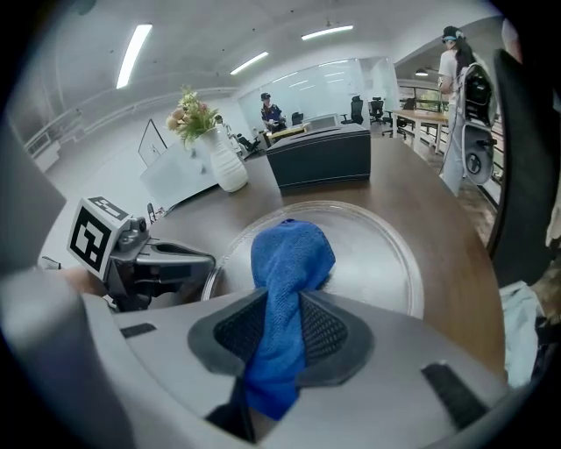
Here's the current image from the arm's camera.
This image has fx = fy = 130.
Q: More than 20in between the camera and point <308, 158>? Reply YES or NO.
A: NO
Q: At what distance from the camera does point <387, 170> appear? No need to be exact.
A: 24cm
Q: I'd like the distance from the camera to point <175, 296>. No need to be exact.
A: 18cm
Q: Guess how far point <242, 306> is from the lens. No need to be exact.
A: 7cm
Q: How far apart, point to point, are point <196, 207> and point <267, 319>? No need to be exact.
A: 51cm
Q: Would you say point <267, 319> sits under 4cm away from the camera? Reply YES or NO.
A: NO
